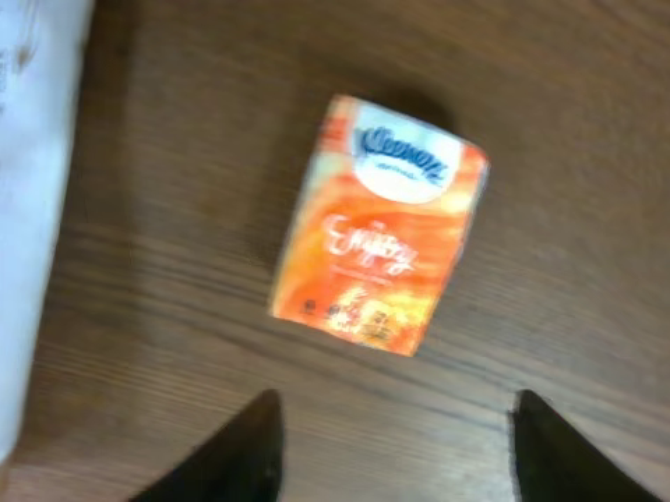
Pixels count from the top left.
Operator: In this image, should the gripper shift left or right to narrow the gap between itself and the white Pantene tube? Answer in JSON.
Robot: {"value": "left"}
Operator: Given the white Pantene tube, is the orange Kleenex pack left or right of it in the image? Answer in JSON.
Robot: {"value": "right"}
Operator: Regarding the picture, is the white Pantene tube down or up from the orange Kleenex pack? Answer in JSON.
Robot: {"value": "up"}
Operator: Moving forward 30 mm, would the gripper's fingertips go farther than the orange Kleenex pack? Answer in JSON.
Robot: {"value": false}
